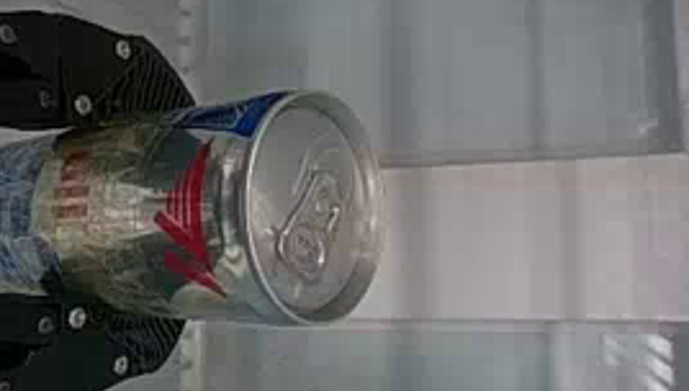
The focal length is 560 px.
**Question:** What is the true 3D distance from the spot at pixel (199, 250) to the spot at pixel (273, 50)?
[1] 18.0 cm
[2] 26.1 cm
**Answer:** [2] 26.1 cm

**Question:** How much depth separates the spot at pixel (62, 281) from the spot at pixel (564, 214)?
[1] 3.2 cm
[2] 1.5 cm
[3] 6.8 cm
[4] 14.5 cm
**Answer:** [4] 14.5 cm

**Question:** What's the camera's distance to the spot at pixel (230, 273)?
[1] 11.0 cm
[2] 61.7 cm
[3] 19.6 cm
[4] 34.8 cm
**Answer:** [1] 11.0 cm

**Question:** Measure the straight-line distance from the spot at pixel (230, 273) to the spot at pixel (62, 281).
[1] 2.8 cm
[2] 5.3 cm
**Answer:** [2] 5.3 cm

**Question:** Please determine how far apart the spot at pixel (564, 214) and the spot at pixel (134, 387) are.
[1] 11.1 cm
[2] 24.0 cm
[3] 16.3 cm
**Answer:** [2] 24.0 cm

**Question:** Along the viewing direction, how far away is the spot at pixel (273, 50)?
[1] 35.2 cm
[2] 53.9 cm
[3] 82.5 cm
**Answer:** [1] 35.2 cm

**Question:** please estimate depth for the spot at pixel (134, 387)
[1] 46.7 cm
[2] 29.4 cm
[3] 18.5 cm
**Answer:** [2] 29.4 cm

**Question:** Give me the range from the camera to the spot at pixel (199, 250).
[1] 11.1 cm
[2] 5.6 cm
**Answer:** [1] 11.1 cm

